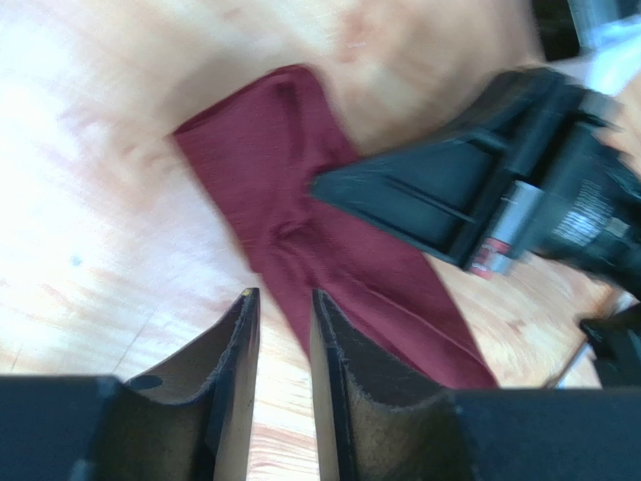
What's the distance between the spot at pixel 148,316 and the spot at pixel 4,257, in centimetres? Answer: 7.6
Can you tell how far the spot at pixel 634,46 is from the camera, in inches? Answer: 8.6
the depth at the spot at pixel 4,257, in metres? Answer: 0.192
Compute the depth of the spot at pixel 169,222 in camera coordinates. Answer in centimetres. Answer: 22.3
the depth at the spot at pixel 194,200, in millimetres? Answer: 225
